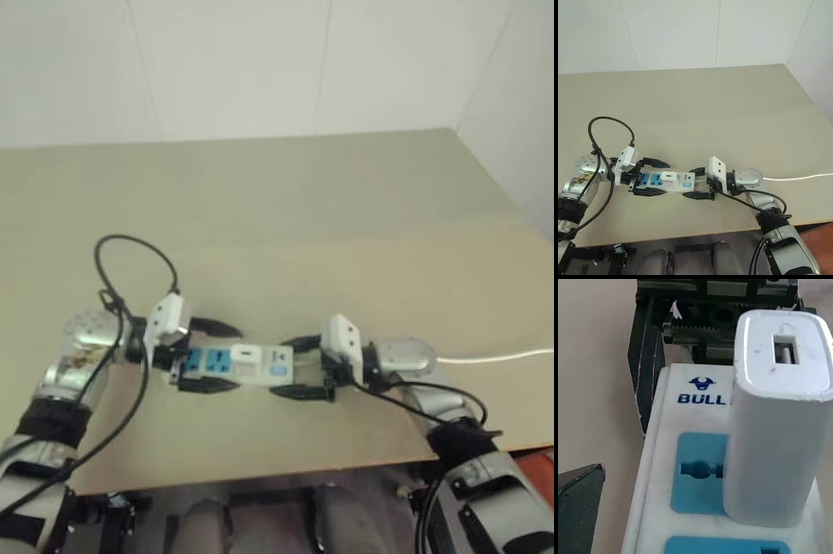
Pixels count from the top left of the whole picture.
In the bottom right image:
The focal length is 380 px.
In real life, the charger near (780, 410) is about 61 mm long.
The physical width of the charger near (780, 410) comes out to 23 mm.
Measured from the camera, the charger near (780, 410) is 83 mm away.
